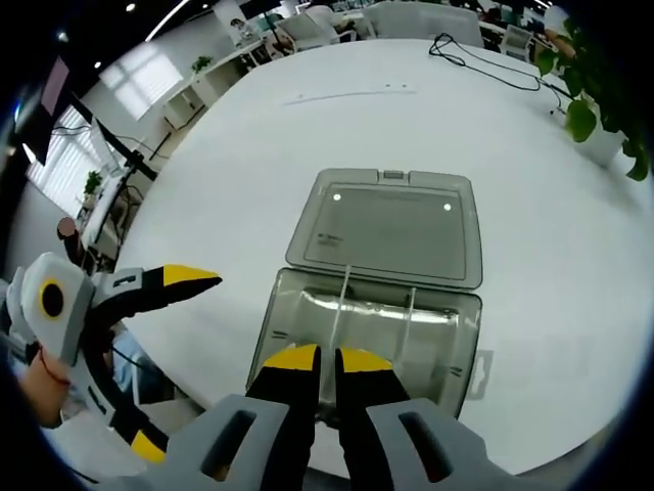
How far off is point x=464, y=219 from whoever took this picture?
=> approximately 0.168 m
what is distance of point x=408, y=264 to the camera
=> approximately 0.167 m
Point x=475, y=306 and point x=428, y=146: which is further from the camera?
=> point x=428, y=146
